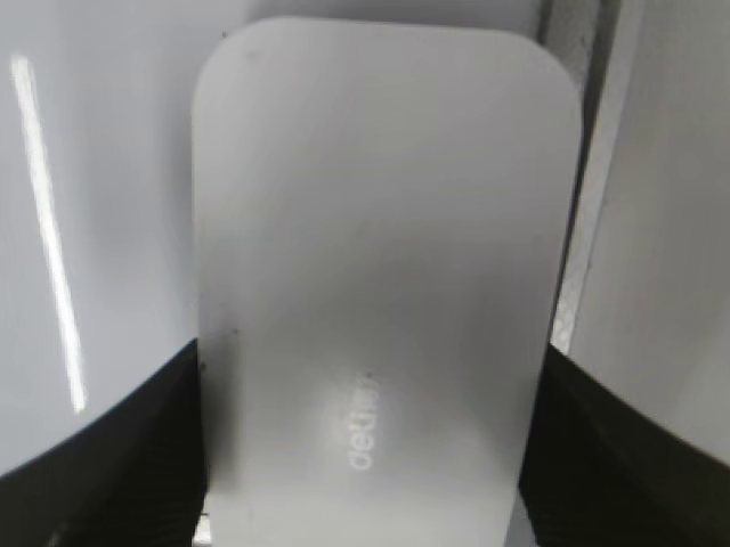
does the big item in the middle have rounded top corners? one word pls Yes
What distance is point (232, 250) from the camera at? No need to be exact. 9cm
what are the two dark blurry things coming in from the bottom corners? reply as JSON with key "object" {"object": "gripper fingers"}
what depth is point (62, 94) at
No need to be exact. 12cm
I want to know how far point (43, 255) is from the camera. No need to be exact. 14cm
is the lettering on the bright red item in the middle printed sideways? Sideways yes, but the item's grey, not red.
For this photo, is the spot at pixel (378, 261) or point (122, 271) closer to the camera? The spot at pixel (378, 261)
